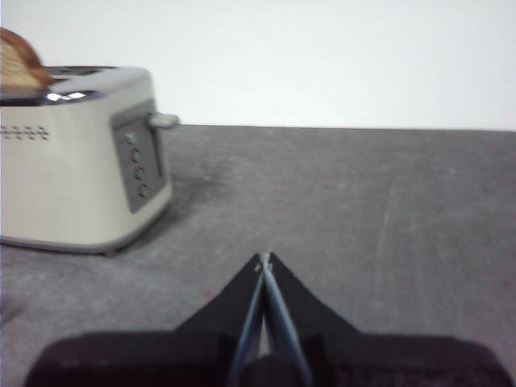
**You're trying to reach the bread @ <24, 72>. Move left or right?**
left

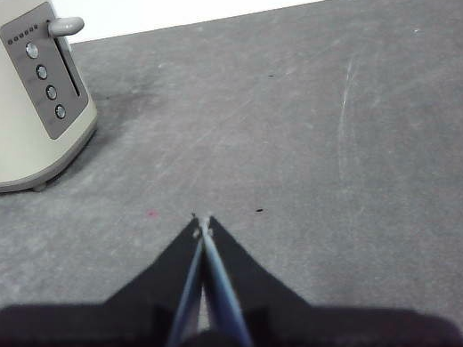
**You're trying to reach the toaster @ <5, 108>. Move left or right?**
left

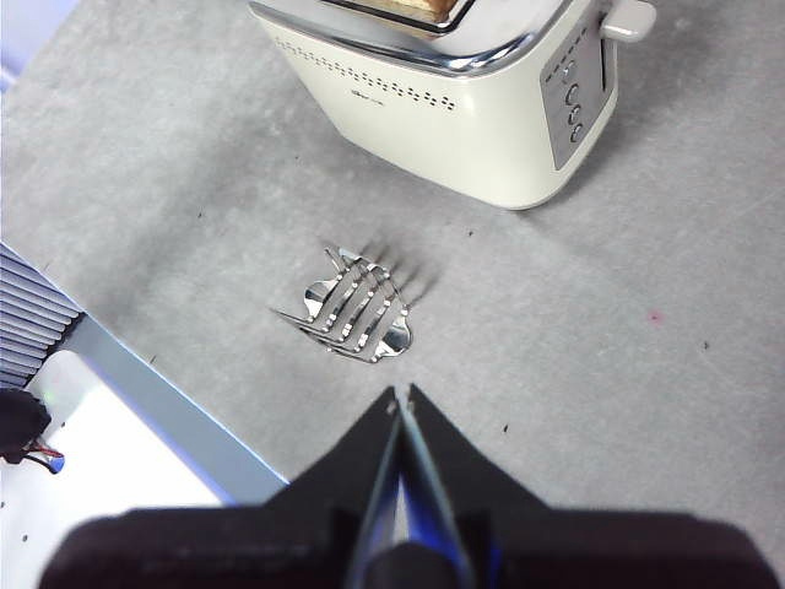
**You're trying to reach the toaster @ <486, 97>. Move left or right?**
right

